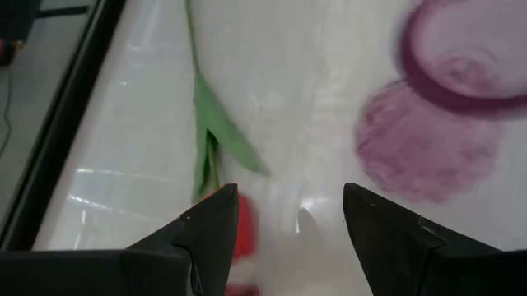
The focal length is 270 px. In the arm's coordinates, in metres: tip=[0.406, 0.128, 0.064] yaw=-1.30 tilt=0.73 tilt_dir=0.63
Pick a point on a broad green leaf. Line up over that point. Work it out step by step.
Broad green leaf: at (211, 112)
Where the gripper would land: (314, 212)
Error right in the picture ≈ -0.076 m
Error up in the picture ≈ 0.079 m
Picture right, in the arm's axes = (cos(yaw), sin(yaw)) = (cos(-1.30), sin(-1.30)) = (0.267, -0.964)
Picture up, in the arm's axes = (-sin(yaw), cos(yaw)) = (0.964, 0.267)
Move = error right × picture right + error up × picture up = -0.076 × (0.267, -0.964) + 0.079 × (0.964, 0.267) = (0.056, 0.094) m
New position = tip + move = (0.406, 0.128) + (0.056, 0.094) = (0.462, 0.222) m
Length of the move = √(0.056² + 0.094²) = 0.109 m
Lined up before moving (within 0.02 m)? 0.109 ≥ 0.02, so no
